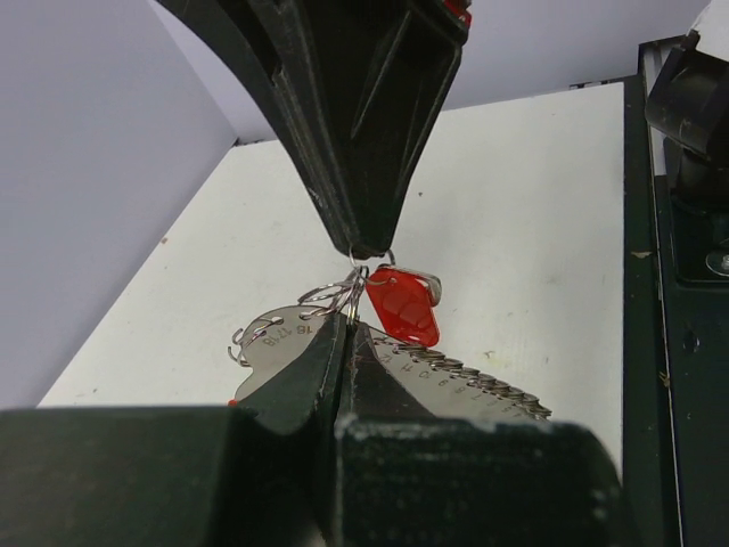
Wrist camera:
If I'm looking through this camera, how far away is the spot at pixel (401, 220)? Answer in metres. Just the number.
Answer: 0.57
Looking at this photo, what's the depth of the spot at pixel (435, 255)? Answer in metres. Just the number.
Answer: 0.51
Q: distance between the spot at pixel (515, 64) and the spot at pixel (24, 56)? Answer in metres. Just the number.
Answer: 0.69
